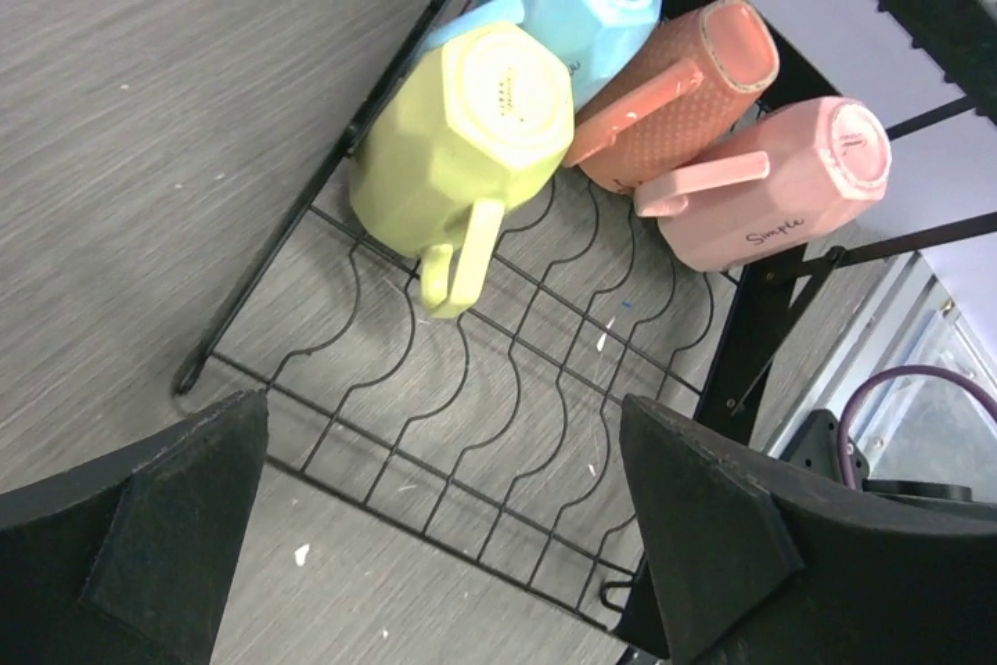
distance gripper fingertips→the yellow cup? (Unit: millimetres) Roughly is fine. 122 mm.
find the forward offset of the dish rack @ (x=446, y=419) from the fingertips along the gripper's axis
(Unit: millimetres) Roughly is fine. 96 mm.
